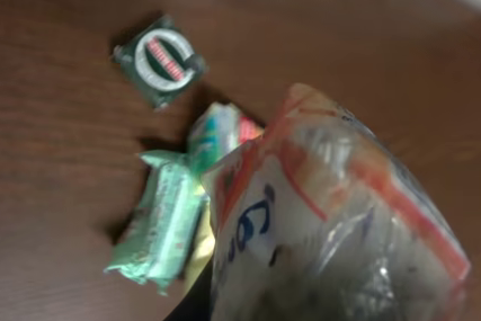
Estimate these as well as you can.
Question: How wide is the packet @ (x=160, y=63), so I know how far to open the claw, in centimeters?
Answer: 6.3 cm

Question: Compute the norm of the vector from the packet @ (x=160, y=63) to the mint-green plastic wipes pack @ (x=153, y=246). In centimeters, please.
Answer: 15.5 cm

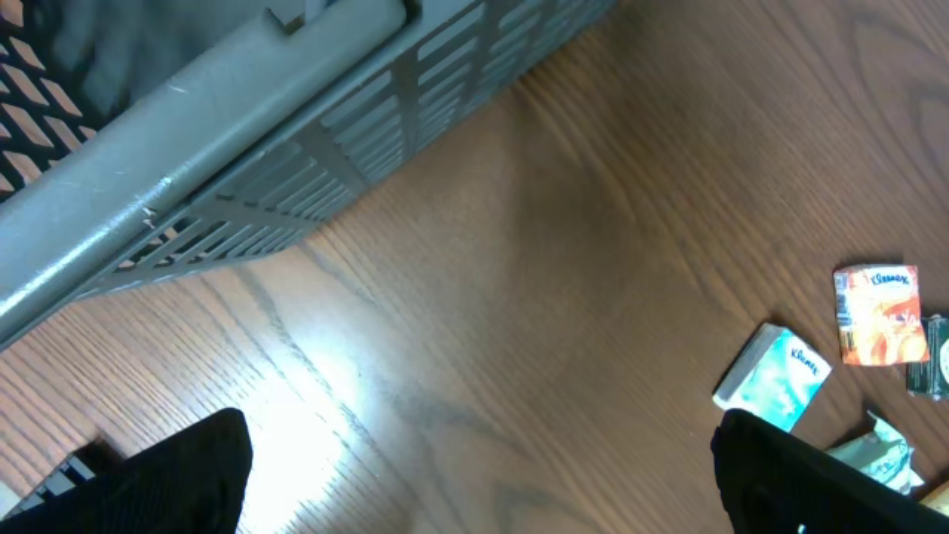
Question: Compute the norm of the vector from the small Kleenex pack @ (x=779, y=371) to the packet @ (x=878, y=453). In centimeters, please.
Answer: 10.3 cm

